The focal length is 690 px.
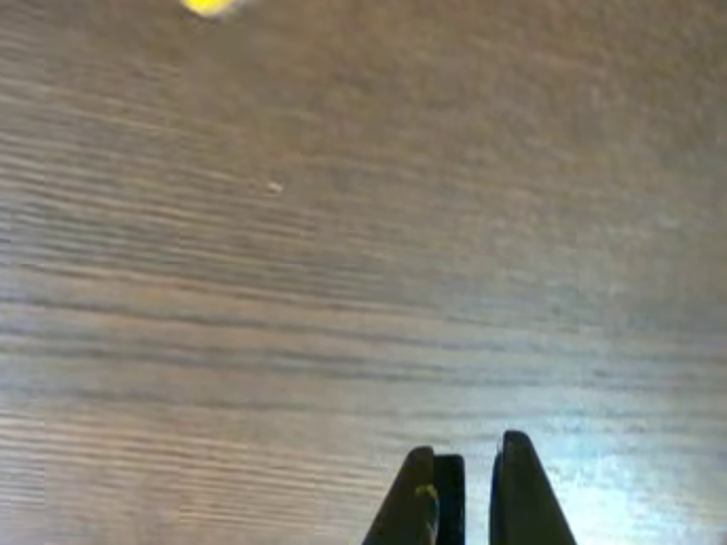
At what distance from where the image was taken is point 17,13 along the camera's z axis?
13.7 cm

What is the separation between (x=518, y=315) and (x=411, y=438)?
1.64 inches

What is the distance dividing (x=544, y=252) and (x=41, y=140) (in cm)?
11.1

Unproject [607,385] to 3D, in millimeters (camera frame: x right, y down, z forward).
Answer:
(64, 30, 174)

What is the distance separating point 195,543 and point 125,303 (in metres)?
0.07

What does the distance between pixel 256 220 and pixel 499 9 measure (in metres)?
0.07

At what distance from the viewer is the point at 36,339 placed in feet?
0.53

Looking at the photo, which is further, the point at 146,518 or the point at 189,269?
the point at 146,518

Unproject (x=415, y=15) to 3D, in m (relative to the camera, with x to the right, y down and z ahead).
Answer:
(0.011, -0.054, 0.141)

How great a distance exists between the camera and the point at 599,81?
0.484ft

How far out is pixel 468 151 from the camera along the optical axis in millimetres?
151

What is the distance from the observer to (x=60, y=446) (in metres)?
0.17

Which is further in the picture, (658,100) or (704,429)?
(704,429)

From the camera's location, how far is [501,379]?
0.563 feet

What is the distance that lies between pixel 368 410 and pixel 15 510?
0.280 feet

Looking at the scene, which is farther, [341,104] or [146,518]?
[146,518]

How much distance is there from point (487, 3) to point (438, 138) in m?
0.03

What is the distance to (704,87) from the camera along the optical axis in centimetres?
14.9

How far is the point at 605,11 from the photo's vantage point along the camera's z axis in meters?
0.14

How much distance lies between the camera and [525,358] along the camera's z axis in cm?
17.0

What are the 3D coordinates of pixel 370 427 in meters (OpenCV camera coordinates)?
(0.002, 0.038, 0.174)
